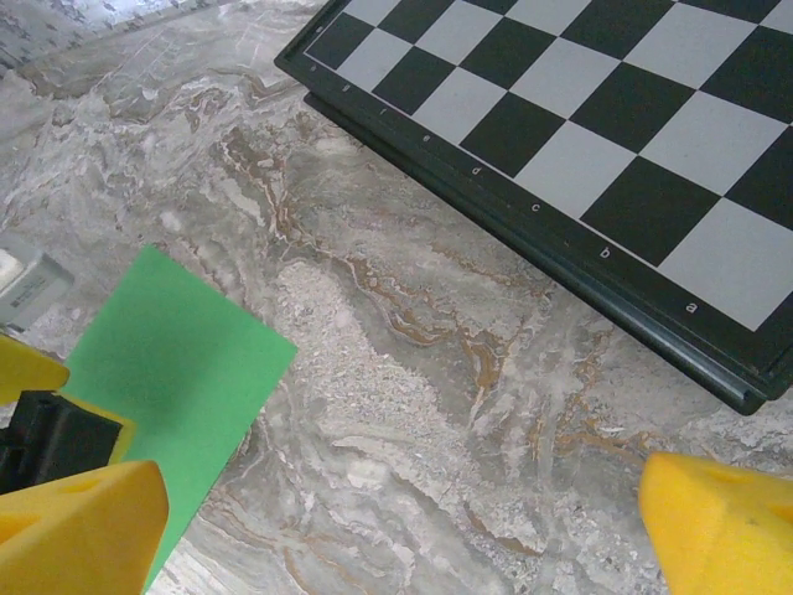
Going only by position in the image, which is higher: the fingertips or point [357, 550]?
In the image, the fingertips appear higher than point [357, 550].
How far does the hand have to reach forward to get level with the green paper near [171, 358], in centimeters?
Close to 22.3 centimeters.
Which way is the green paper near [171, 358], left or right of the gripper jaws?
Confirmed: left.
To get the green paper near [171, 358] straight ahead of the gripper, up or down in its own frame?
It's down.
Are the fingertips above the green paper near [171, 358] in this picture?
No.
